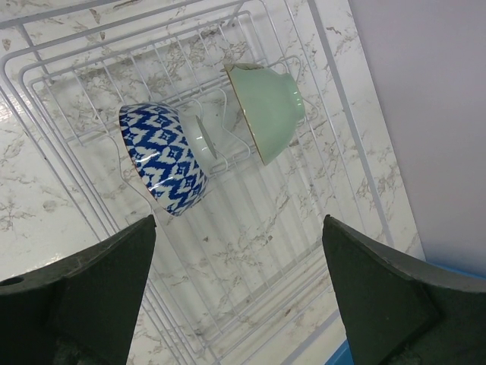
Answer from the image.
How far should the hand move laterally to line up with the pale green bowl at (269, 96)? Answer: 30 millimeters right
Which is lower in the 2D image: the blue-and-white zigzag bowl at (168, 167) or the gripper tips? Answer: the gripper tips
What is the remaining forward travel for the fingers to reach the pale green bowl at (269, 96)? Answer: 175 millimeters
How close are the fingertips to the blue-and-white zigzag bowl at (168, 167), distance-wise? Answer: 115 millimeters
